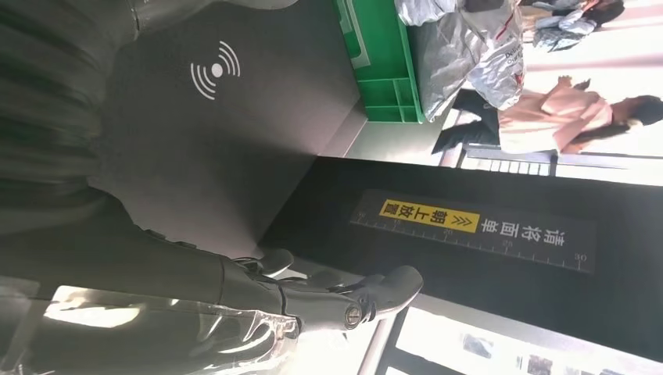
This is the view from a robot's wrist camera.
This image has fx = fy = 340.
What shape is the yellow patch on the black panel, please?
The yellow patch is a long, narrow rectangle.
From the camera, how far is pixel (257, 115) in centimetres?
33.2
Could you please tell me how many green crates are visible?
One green crate.
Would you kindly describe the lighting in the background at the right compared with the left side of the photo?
Much brighter, partly overexposed.
